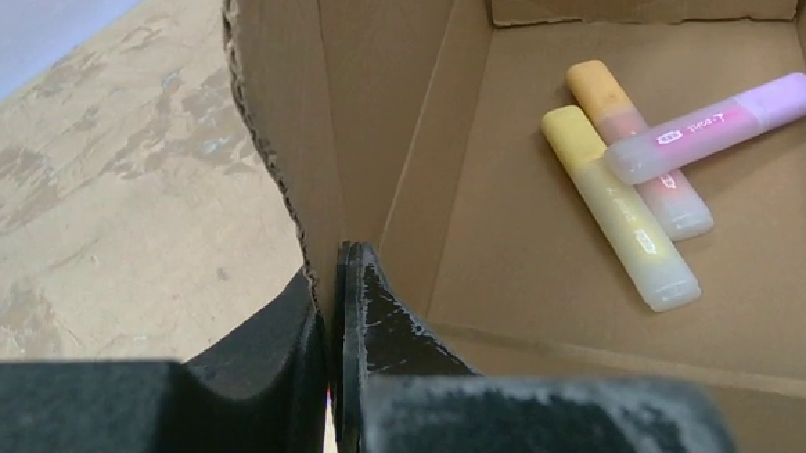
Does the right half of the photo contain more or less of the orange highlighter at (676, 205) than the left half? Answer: More.
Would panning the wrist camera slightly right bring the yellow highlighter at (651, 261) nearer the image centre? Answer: Yes.
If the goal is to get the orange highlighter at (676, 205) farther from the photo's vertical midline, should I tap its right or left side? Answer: Left.
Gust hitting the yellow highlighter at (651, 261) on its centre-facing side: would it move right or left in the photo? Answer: Right.
